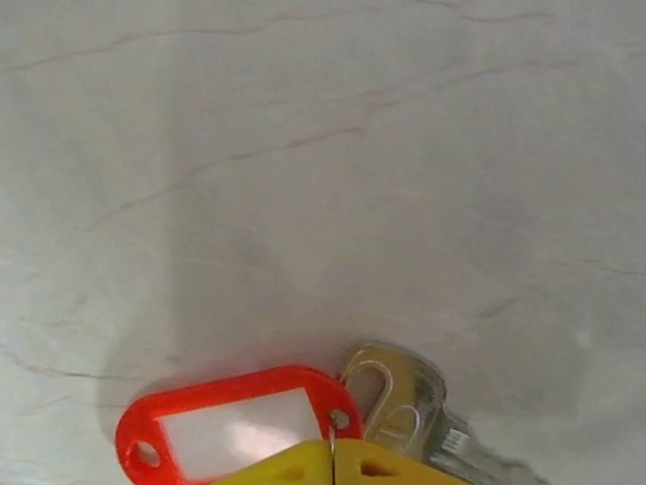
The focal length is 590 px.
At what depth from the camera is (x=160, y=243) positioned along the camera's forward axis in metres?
0.103

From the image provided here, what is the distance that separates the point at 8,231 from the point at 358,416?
0.071 metres

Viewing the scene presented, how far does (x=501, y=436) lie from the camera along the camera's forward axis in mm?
107

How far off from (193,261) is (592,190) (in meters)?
0.068

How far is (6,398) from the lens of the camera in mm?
113

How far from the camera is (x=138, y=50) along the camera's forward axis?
0.096 metres

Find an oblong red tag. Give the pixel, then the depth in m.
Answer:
(232, 428), 0.110 m

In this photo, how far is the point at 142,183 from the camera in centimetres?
10.1

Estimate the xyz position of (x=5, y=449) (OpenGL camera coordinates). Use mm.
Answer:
(-63, -41, -116)

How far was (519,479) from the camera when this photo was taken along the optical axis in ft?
0.353

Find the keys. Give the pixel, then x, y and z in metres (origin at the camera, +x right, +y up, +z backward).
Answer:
(447, 430), at (0.022, -0.034, -0.105)

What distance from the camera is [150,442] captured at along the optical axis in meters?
0.111

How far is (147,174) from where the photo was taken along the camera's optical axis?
10.1 cm

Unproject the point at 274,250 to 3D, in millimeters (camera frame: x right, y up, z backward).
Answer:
(-8, -1, -102)

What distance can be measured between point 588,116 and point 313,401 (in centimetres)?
6.7

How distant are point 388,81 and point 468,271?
0.034 m
